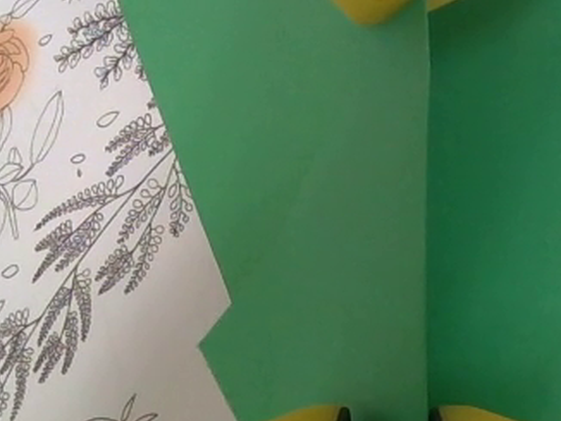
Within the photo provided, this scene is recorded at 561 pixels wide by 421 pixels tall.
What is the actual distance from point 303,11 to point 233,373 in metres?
0.083

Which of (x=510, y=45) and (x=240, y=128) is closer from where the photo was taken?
(x=510, y=45)

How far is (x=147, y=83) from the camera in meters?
0.179

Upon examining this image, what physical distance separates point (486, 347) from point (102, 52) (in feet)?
0.422

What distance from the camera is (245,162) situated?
158 millimetres

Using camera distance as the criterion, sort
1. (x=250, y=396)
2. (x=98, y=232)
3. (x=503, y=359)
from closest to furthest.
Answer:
(x=503, y=359) < (x=250, y=396) < (x=98, y=232)

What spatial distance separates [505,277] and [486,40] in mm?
48

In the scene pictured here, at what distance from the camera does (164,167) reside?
0.171 meters

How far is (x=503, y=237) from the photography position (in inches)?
4.95

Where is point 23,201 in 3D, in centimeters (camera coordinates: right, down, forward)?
(-6.8, -0.3, 19.1)

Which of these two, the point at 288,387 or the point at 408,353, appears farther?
the point at 288,387

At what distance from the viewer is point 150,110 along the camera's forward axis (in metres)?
0.177

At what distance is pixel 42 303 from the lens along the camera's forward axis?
181 millimetres

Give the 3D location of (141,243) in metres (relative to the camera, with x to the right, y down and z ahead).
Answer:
(-0.033, 0.008, 0.170)

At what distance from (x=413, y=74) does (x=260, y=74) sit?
79 mm

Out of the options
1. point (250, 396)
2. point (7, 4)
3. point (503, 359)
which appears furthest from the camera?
point (7, 4)

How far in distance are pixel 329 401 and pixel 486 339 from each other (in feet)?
0.106

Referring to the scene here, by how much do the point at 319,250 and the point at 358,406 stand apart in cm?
2.9

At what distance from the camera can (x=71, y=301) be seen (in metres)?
0.177

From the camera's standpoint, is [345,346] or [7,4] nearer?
[345,346]

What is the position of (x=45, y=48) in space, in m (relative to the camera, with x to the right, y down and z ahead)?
(-0.066, -0.046, 0.199)

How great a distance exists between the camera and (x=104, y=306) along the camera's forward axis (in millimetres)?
172

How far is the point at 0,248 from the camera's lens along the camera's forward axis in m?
0.192
